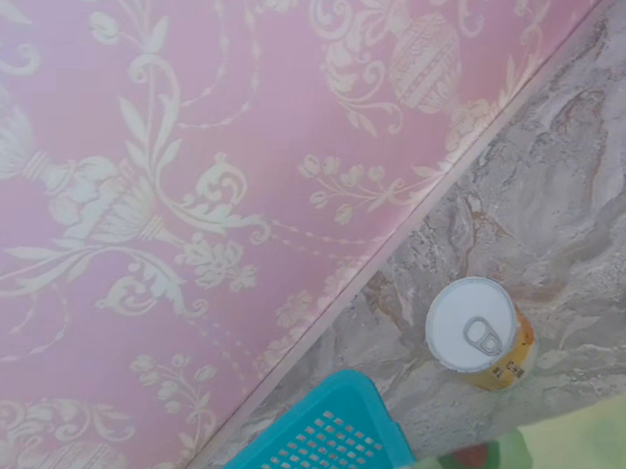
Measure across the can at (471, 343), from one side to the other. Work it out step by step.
Real size ≈ 7.0 cm
Opposite edges: (448, 367), (513, 302)
Apparent size = √((513 − 448)² + (367 − 302)²) = 92 px
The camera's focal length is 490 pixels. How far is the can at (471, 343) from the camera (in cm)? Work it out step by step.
Distance from the camera = focal length × real size ÷ apparent size = 490 × 7.0 ÷ 92 = 37.3 cm
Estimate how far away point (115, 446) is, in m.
0.562
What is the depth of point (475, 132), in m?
0.552
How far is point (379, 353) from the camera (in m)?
0.510
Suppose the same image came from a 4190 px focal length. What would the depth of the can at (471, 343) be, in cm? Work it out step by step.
Distance from the camera = focal length × real size ÷ apparent size = 4190 × 7.0 ÷ 92 = 318.8 cm
